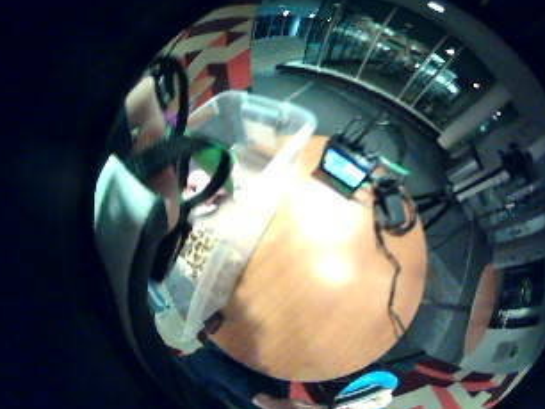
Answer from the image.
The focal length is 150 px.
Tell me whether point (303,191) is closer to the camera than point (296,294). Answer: No
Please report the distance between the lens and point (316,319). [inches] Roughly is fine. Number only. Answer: 11
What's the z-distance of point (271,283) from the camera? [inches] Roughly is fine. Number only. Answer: 13
